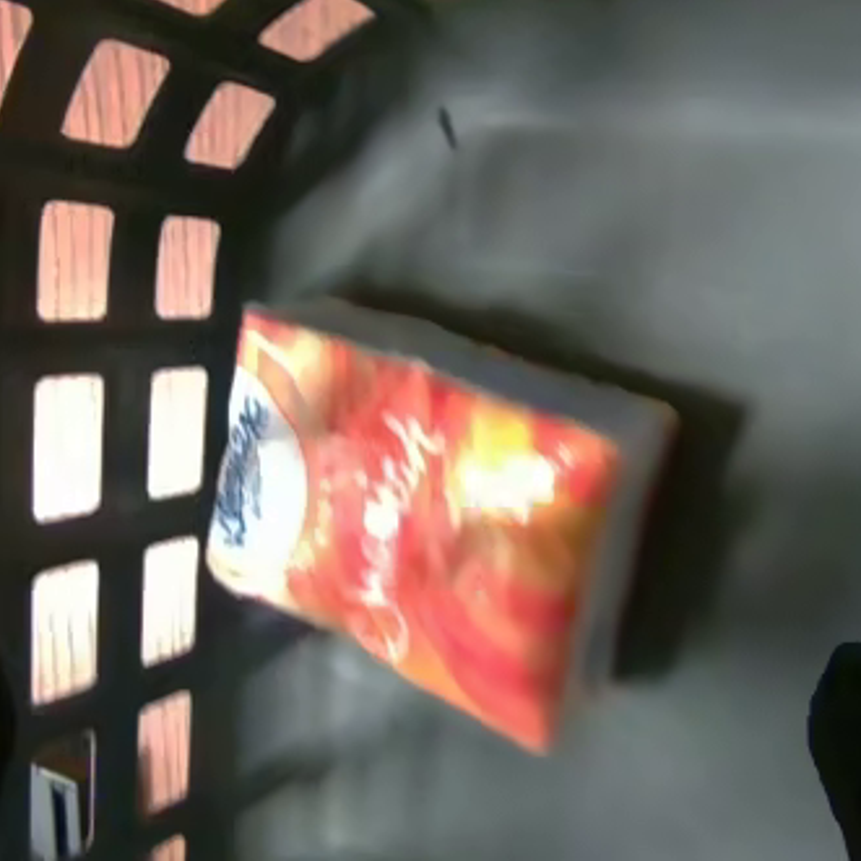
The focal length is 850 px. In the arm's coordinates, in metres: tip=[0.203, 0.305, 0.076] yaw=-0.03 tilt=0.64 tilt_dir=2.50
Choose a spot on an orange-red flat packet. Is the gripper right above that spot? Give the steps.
Orange-red flat packet: at (438, 550)
Spot straight below the gripper: (514, 607)
Error right in the image ≈ -0.012 m
Error up in the image ≈ 0.007 m
Image right, in the arm's axes = (cos(yaw), sin(yaw)) = (cos(-0.03), sin(-0.03)) = (1.000, -0.030)
Image up, in the arm's axes = (-sin(yaw), cos(yaw)) = (0.030, 1.000)
Move = error right × image right + error up × image up = -0.012 × (1.000, -0.030) + 0.007 × (0.030, 1.000) = (-0.012, 0.007) m
Target = tip + move = (0.203, 0.305) + (-0.012, 0.007) = (0.191, 0.312) m
Length of the move = √((-0.012)² + 0.007²) = 0.014 m
Lined up (within 0.02 m)? 0.014 < 0.02, so yes
